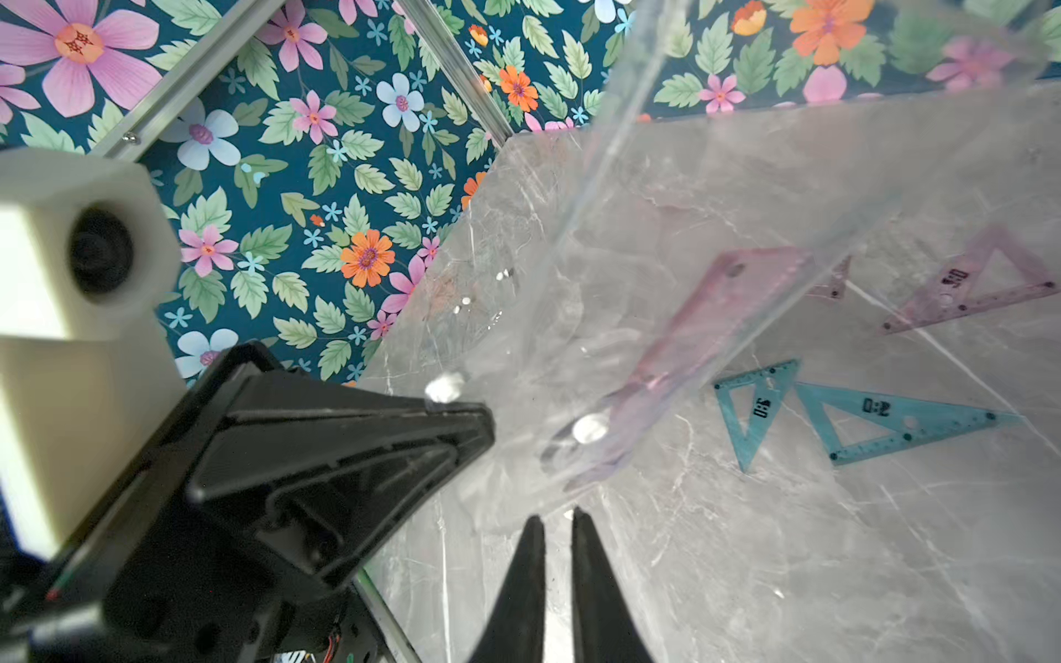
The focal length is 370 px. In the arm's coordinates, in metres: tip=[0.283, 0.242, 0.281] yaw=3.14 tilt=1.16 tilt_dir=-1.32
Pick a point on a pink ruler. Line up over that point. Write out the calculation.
Pink ruler: at (941, 300)
Spot straight below the gripper: (724, 586)
Offset right in the image ≈ 0.213 m
Offset up in the image ≈ 0.176 m
Image right, in the arm's axes = (cos(yaw), sin(yaw)) = (cos(3.14), sin(3.14)) = (-1.000, 0.002)
Image up, in the arm's axes = (-sin(yaw), cos(yaw)) = (-0.002, -1.000)
Move = offset right × image right + offset up × image up = 0.213 × (-1.000, 0.002) + 0.176 × (-0.002, -1.000) = (-0.213, -0.176) m
Goal = tip + move = (0.283, 0.242) + (-0.213, -0.176) = (0.070, 0.066) m
Length of the move = √((-0.213)² + (-0.176)²) = 0.276 m
Already lined up (within 0.02 m)? 0.276 ≥ 0.02, so no
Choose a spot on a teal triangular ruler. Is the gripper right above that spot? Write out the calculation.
Teal triangular ruler: at (923, 422)
Spot straight below the gripper: (724, 586)
Offset right in the image ≈ 0.162 m
Offset up in the image ≈ 0.091 m
Image right, in the arm's axes = (cos(yaw), sin(yaw)) = (cos(3.14), sin(3.14)) = (-1.000, 0.002)
Image up, in the arm's axes = (-sin(yaw), cos(yaw)) = (-0.002, -1.000)
Move = offset right × image right + offset up × image up = 0.162 × (-1.000, 0.002) + 0.091 × (-0.002, -1.000) = (-0.162, -0.091) m
Goal = tip + move = (0.283, 0.242) + (-0.162, -0.091) = (0.121, 0.151) m
Length of the move = √((-0.162)² + (-0.091)²) = 0.186 m
Lined up (within 0.02 m)? 0.186 ≥ 0.02, so no
